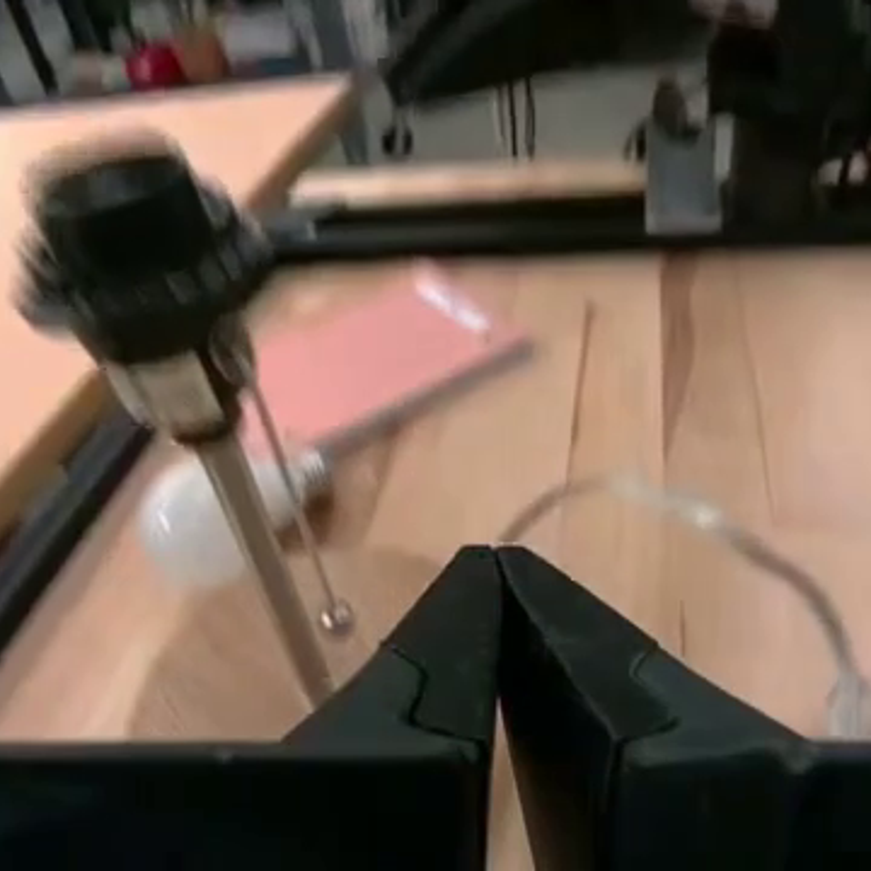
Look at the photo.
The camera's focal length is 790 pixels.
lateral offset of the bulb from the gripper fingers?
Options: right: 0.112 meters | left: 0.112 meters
left: 0.112 meters
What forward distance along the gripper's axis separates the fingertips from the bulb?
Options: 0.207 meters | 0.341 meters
0.207 meters
